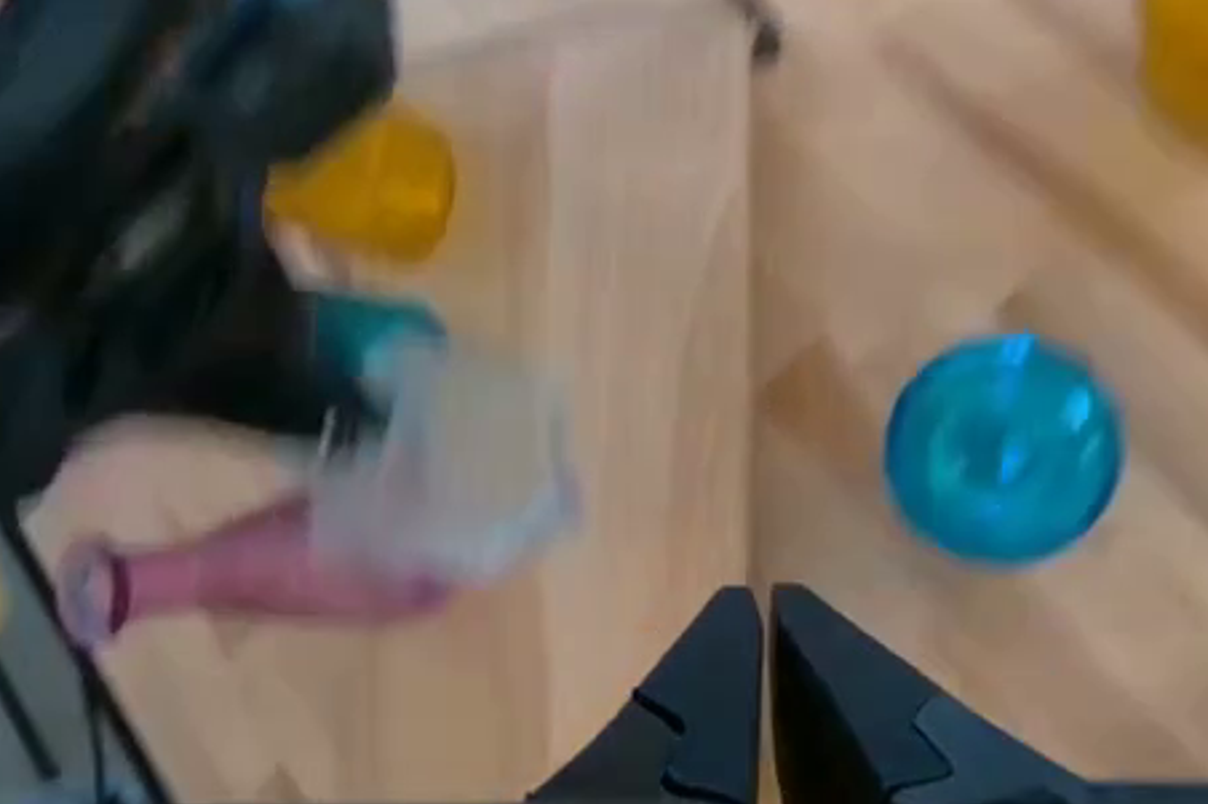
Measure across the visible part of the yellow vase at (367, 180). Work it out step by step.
True span: about 6.3 cm
Edge pixels: (337, 245), (402, 107)
Span in the image = sqrt((402 - 337)^2 + (245 - 107)^2) = 153 px
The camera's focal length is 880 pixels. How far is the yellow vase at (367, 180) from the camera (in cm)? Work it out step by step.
Distance from the camera = focal length * true span / span in the image = 880 * 6.3 / 153 = 36.2 cm
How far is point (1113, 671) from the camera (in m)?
0.325
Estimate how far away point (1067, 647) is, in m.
0.331
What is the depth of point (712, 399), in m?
0.341
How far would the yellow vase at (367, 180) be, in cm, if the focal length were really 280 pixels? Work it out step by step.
Distance from the camera = focal length * true span / span in the image = 280 * 6.3 / 153 = 11.5 cm
